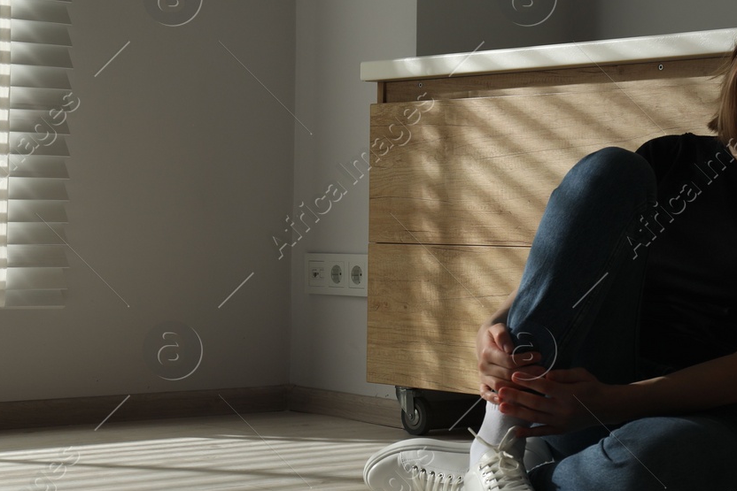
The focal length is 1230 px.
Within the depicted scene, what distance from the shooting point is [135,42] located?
2546 mm

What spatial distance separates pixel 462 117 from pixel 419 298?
0.34 metres

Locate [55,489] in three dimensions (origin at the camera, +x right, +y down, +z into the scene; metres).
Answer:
(-0.44, 0.34, 1.75)

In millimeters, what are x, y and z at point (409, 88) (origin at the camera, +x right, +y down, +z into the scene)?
(76, -293, 2269)

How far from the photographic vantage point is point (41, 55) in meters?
2.43

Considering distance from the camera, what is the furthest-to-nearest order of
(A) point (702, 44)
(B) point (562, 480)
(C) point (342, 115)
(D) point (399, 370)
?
(C) point (342, 115), (D) point (399, 370), (A) point (702, 44), (B) point (562, 480)

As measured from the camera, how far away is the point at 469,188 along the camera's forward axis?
7.00 ft

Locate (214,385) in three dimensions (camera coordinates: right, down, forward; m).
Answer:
(-0.33, 0.30, 2.67)

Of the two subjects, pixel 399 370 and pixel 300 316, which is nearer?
pixel 399 370

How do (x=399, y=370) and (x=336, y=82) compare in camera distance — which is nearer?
(x=399, y=370)

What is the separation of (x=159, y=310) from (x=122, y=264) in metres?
0.13

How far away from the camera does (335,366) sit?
8.80 ft

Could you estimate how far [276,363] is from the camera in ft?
9.12

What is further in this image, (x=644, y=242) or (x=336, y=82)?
(x=336, y=82)

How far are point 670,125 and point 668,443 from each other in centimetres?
65

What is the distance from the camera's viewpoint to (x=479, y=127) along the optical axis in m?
2.12

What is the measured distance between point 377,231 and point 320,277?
0.45 metres

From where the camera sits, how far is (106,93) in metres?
2.51

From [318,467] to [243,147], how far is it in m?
0.95

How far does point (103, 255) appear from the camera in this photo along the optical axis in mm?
2521

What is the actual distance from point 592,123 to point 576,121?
0.03 metres

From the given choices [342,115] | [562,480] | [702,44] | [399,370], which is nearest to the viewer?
[562,480]

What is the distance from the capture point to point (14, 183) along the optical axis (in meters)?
2.41
